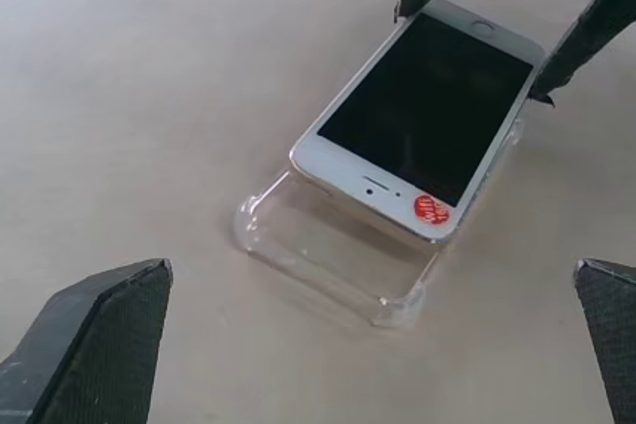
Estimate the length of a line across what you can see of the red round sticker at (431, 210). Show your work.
Real size ≈ 1.1 cm
Endpoints: (416, 201), (446, 220)
Size in pixels = √((446 - 416)² + (220 - 201)²) = 36 px
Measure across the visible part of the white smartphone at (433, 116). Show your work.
Real size ≈ 5.5 cm
Endpoints: (355, 75), (496, 150)
Size in pixels = √((496 - 355)² + (150 - 75)²) = 160 px
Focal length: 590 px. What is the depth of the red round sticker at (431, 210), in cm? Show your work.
Distance = focal length × real size / size in pixels = 590 × 1.1 / 36 = 18.0 cm
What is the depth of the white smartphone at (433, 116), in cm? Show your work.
Distance = focal length × real size / size in pixels = 590 × 5.5 / 160 = 20.3 cm
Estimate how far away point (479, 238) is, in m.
0.189
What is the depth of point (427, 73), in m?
0.212
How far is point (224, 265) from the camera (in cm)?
16.4
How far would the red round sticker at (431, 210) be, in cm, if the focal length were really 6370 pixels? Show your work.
Distance = focal length × real size / size in pixels = 6370 × 1.1 / 36 = 194.6 cm
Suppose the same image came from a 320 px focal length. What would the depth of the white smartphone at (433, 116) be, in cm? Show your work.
Distance = focal length × real size / size in pixels = 320 × 5.5 / 160 = 11.0 cm
